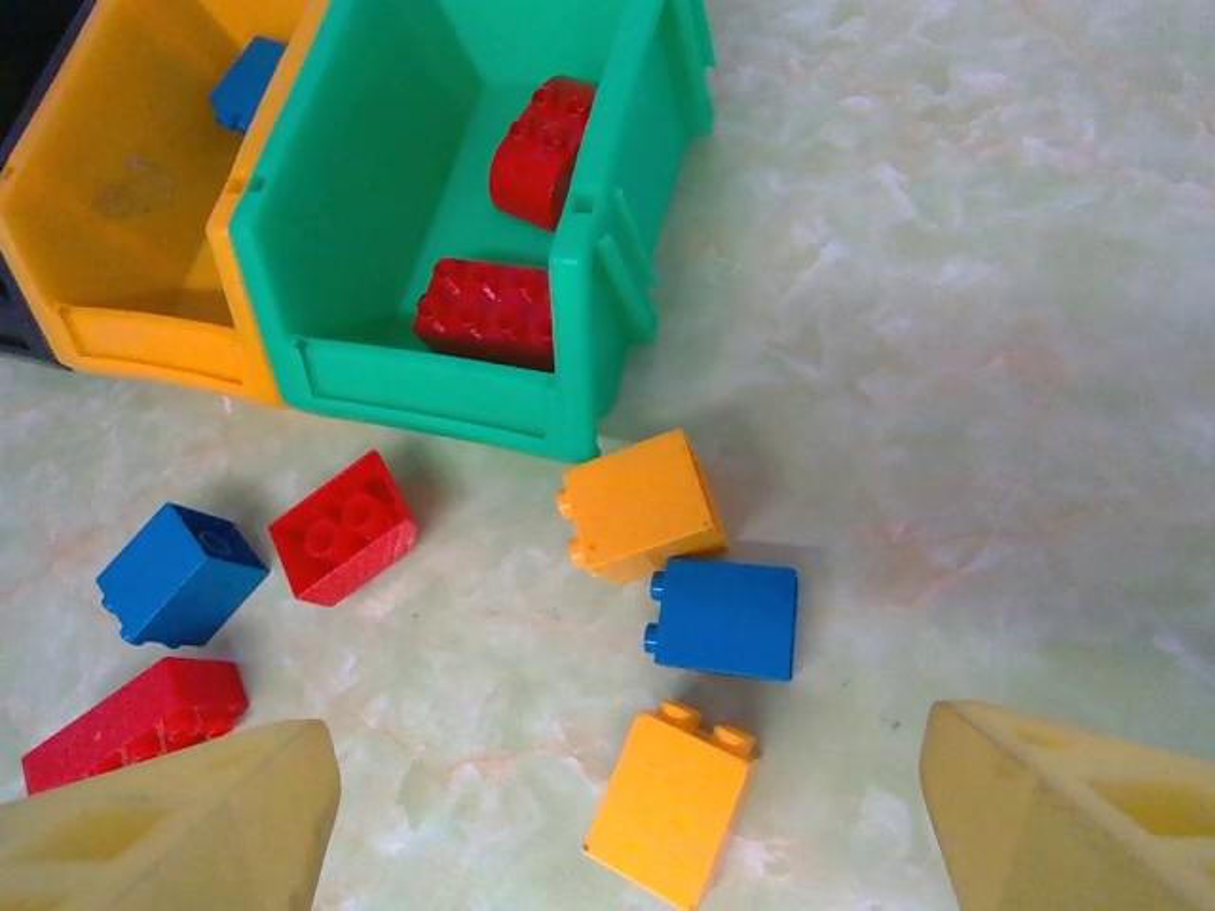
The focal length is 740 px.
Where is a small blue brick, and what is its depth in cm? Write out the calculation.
Position in the image: (186, 570)
Edge pixels: (125, 639), (231, 523)
Apparent size = √((231 - 125)² + (639 - 523)²) = 157 px
Real size ≈ 5.4 cm
Distance = focal length · real size / apparent size = 740 · 5.4 / 157 = 25.5 cm
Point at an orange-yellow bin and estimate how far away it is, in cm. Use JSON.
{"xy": [116, 247], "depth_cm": 30.8}
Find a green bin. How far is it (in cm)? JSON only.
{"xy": [369, 188], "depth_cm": 27.0}
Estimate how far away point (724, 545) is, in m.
0.229
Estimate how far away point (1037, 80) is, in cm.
25.4
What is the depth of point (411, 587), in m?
0.262
